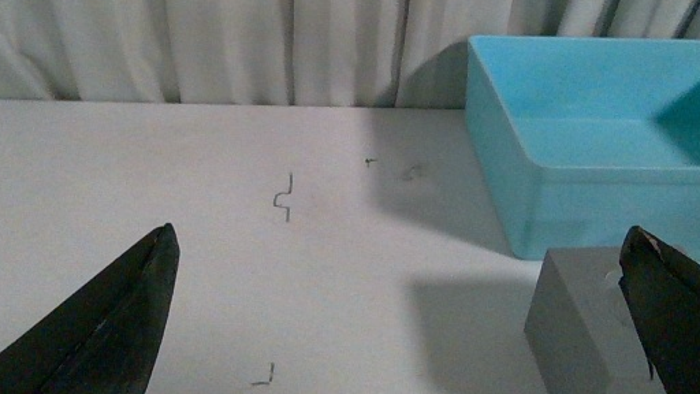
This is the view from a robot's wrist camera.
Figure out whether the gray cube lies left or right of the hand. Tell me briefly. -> Confirmed: right.
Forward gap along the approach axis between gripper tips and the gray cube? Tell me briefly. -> The gray cube: 5 in.
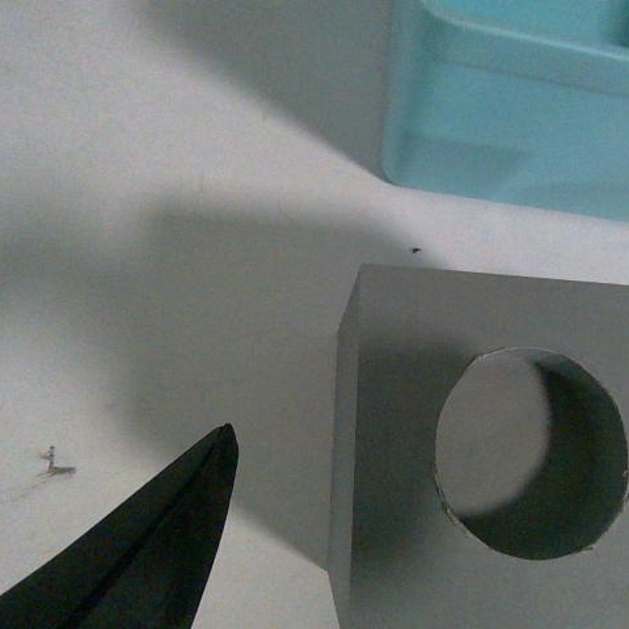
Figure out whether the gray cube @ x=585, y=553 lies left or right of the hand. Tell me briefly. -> Confirmed: right.
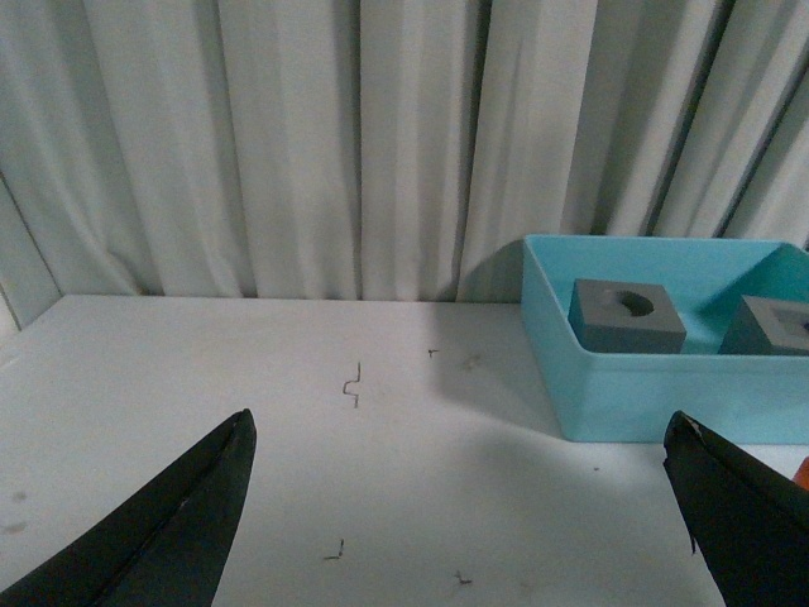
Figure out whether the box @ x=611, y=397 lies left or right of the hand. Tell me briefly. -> Confirmed: right.
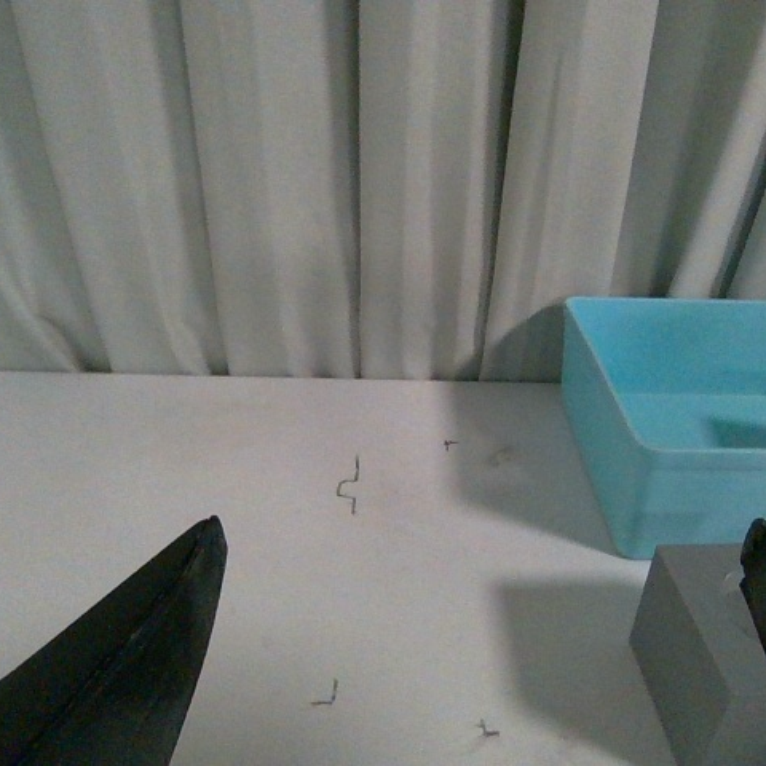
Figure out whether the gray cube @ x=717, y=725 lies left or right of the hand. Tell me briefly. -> Confirmed: right.
